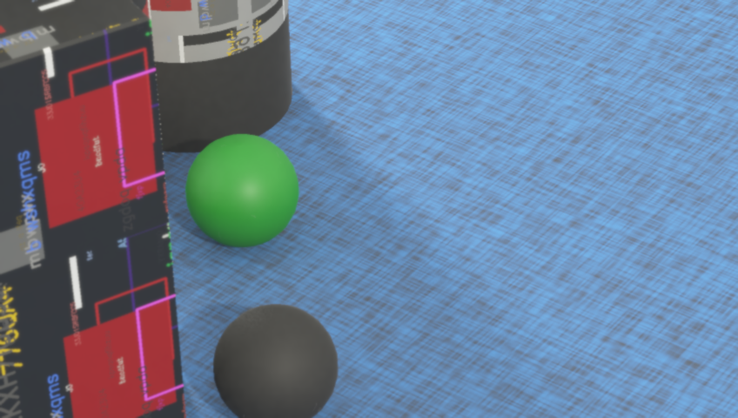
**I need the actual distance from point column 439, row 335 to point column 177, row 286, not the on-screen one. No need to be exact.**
0.09 m

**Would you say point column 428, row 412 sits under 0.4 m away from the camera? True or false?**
false

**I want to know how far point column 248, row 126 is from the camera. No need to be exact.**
0.87 m

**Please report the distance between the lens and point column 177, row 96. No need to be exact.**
0.86 m

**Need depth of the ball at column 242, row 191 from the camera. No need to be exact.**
0.80 m

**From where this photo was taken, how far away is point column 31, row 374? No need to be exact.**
0.59 m

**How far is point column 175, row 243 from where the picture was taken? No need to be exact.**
0.83 m

